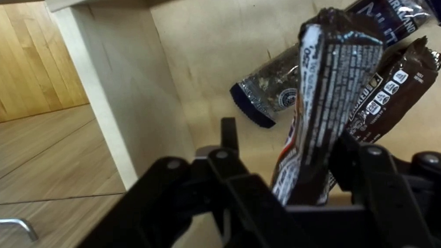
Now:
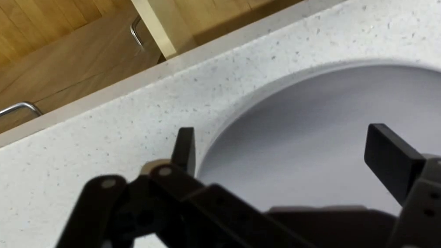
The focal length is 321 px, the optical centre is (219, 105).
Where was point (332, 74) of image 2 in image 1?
out of view
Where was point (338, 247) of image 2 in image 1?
on the gripper
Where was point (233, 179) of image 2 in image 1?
out of view
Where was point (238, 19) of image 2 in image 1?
hidden
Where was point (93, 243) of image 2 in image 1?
on the gripper
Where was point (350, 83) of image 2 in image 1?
out of view
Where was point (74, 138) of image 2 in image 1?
out of view
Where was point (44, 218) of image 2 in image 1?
out of view
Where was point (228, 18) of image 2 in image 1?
hidden
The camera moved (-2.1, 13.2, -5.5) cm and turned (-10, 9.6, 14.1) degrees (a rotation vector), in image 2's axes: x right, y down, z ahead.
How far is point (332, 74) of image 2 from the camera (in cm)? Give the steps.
Match in image 1: out of view, so can't triangulate
Depth by eye ~ 22.9 cm
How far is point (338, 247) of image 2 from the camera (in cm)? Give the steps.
Match in image 1: it moves with the camera, so can't triangulate
Depth by eye ~ 8.4 cm
